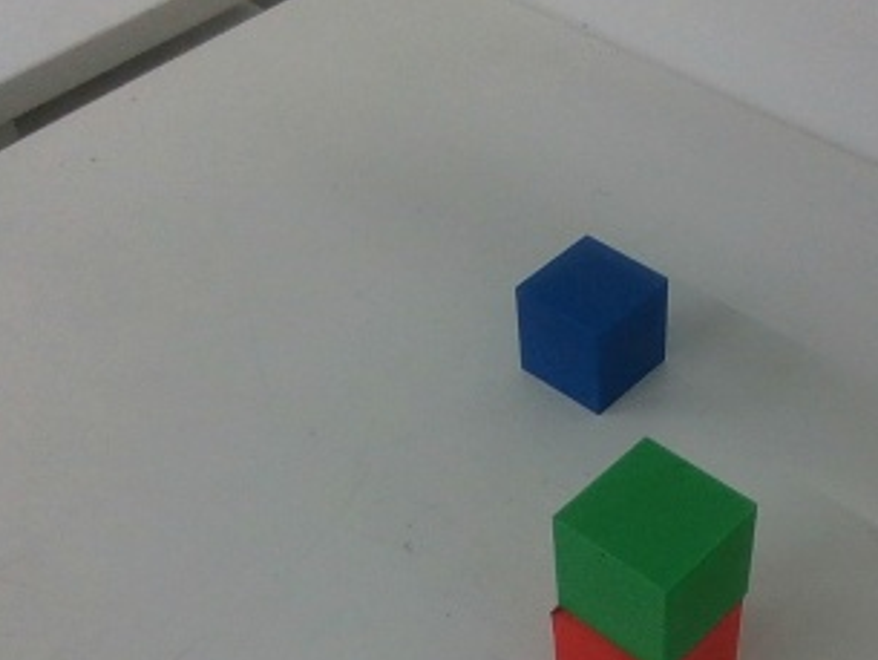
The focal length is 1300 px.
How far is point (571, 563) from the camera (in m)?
0.444
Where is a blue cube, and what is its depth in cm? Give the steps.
Pixel: (594, 318)
Endpoints: (523, 280), (661, 365)
Size in the image = √((661 - 523)² + (365 - 280)²) = 162 px
True size ≈ 7.7 cm
Depth = focal length × true size / size in the image = 1300 × 7.7 / 162 = 61.8 cm
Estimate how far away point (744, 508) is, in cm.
43.1
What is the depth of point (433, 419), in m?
0.600
